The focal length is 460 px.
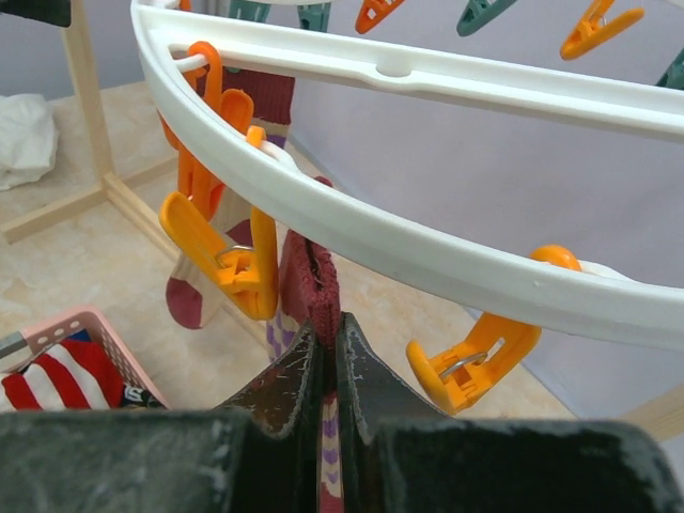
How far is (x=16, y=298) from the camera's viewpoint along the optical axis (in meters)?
0.522

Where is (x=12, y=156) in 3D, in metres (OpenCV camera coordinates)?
(-0.418, -0.127, 0.584)

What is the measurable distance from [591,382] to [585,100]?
1.802 ft

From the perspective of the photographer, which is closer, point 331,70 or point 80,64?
point 331,70

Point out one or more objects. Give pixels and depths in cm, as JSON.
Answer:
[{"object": "orange peg", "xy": [229, 257], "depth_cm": 14.6}, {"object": "striped sock", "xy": [304, 283], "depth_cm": 13.2}]

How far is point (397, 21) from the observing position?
0.596 meters

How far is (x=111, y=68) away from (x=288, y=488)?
92.8 centimetres

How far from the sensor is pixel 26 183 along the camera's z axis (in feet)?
2.019

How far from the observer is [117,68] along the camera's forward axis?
0.818 metres

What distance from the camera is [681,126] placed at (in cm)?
14.5

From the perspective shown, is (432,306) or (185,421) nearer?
(185,421)

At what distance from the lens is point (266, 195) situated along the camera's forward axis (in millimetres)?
113

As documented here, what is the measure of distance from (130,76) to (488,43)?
0.640 meters

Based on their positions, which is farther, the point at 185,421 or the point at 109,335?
the point at 109,335

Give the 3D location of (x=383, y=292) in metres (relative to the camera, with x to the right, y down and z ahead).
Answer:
(0.058, 0.051, 0.658)

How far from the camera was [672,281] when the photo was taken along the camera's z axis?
0.478 meters

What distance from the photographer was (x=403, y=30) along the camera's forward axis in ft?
1.946

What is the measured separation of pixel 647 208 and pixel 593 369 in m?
0.222
